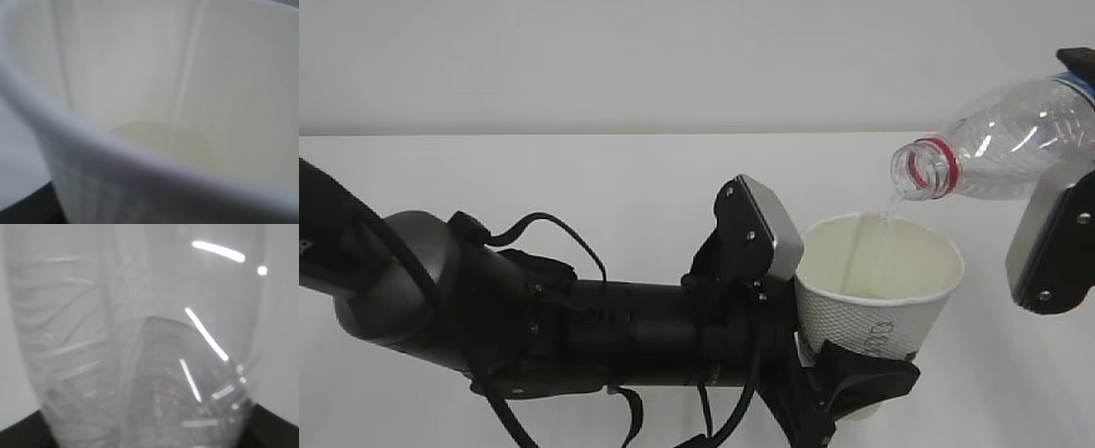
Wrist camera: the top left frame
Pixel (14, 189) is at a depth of 20.4 cm.
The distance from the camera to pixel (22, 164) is 22.4 cm.
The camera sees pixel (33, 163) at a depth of 22.6 cm.
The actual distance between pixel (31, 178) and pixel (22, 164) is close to 2.0 cm.
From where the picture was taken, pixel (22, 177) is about 21.4 cm away.
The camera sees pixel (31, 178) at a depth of 21.4 cm.
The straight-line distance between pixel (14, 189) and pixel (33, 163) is 2.8 cm.
